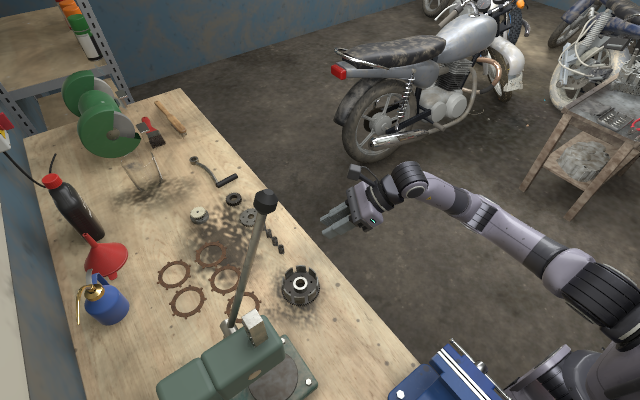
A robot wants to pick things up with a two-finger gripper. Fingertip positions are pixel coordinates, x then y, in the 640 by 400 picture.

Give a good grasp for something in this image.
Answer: [[83, 276], [107, 278]]

